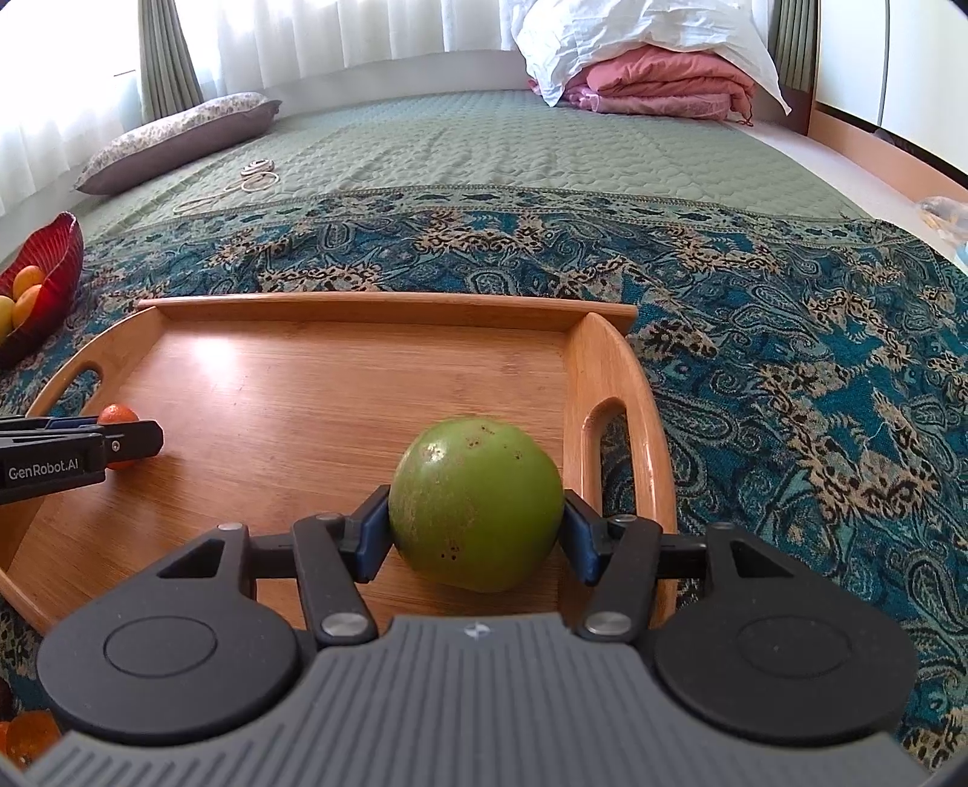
| the green apple aperture needed (centimetres) | 4.6 |
| the green apple distance to camera (centimetres) | 10.7 |
